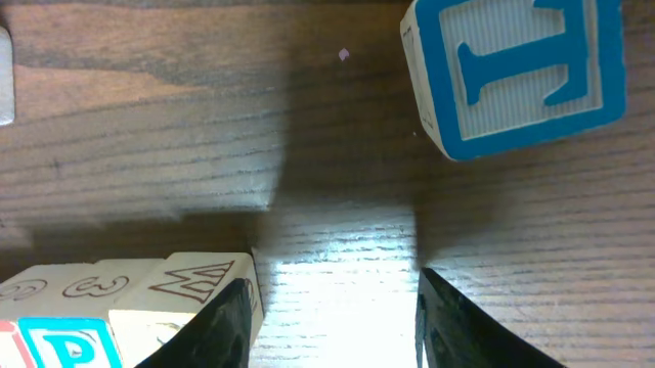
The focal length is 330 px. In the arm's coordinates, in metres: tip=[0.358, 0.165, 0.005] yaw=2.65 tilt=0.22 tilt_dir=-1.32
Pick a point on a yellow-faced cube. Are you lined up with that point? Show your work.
Yellow-faced cube: pixel (175, 297)
Spot straight below the gripper: (330, 277)
Error right in the image ≈ -0.039 m
Error up in the image ≈ 0.004 m
Image right, in the arm's axes = (cos(yaw), sin(yaw)) = (cos(2.65), sin(2.65)) = (-0.882, 0.472)
Image up, in the arm's axes = (-sin(yaw), cos(yaw)) = (-0.472, -0.882)
Move = error right × image right + error up × image up = -0.039 × (-0.882, 0.472) + 0.004 × (-0.472, -0.882) = (0.033, -0.022) m
Target = tip + move = (0.358, 0.165) + (0.033, -0.022) = (0.391, 0.143) m
Distance to move = √(0.033² + (-0.022)²) = 0.040 m
Lined up (within 0.02 m)? 0.040 ≥ 0.02, so no
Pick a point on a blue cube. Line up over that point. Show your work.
Blue cube: pixel (517, 72)
Spot straight below the gripper: (330, 277)
Error right in the image ≈ 0.036 m
Error up in the image ≈ 0.061 m
Image right, in the arm's axes = (cos(yaw), sin(yaw)) = (cos(2.65), sin(2.65)) = (-0.882, 0.472)
Image up, in the arm's axes = (-sin(yaw), cos(yaw)) = (-0.472, -0.882)
Move = error right × image right + error up × image up = 0.036 × (-0.882, 0.472) + 0.061 × (-0.472, -0.882) = (-0.061, -0.037) m
Target = tip + move = (0.358, 0.165) + (-0.061, -0.037) = (0.297, 0.128) m
Distance to move = √((-0.061)² + (-0.037)²) = 0.071 m
Lined up to begin with (within 0.02 m)? 0.071 ≥ 0.02, so no
